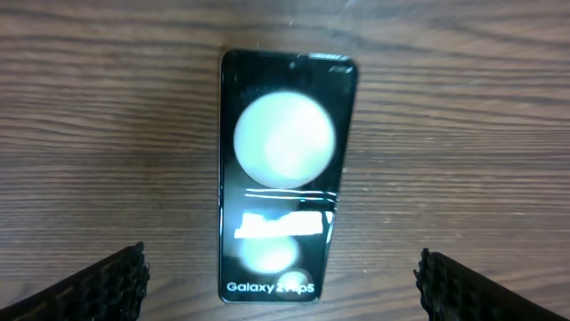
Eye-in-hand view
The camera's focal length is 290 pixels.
Operator: Given the gripper's current pointing direction, how far ahead of the fingertips is the phone (inches)? Format: JSON
Robot: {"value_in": 3.0}
